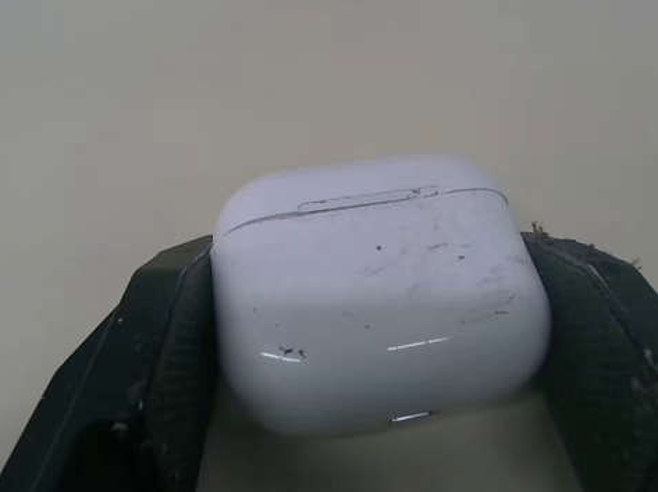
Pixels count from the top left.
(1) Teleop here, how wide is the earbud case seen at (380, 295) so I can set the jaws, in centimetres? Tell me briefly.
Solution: Side to side, the width of the earbud case seen at (380, 295) is about 4.8 cm.
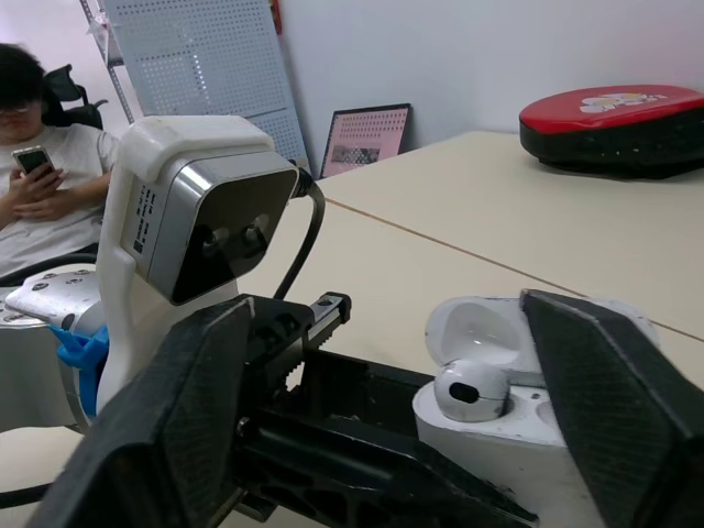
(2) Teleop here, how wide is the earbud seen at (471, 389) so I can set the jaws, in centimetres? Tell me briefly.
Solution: Side to side, the width of the earbud seen at (471, 389) is about 1.6 cm.
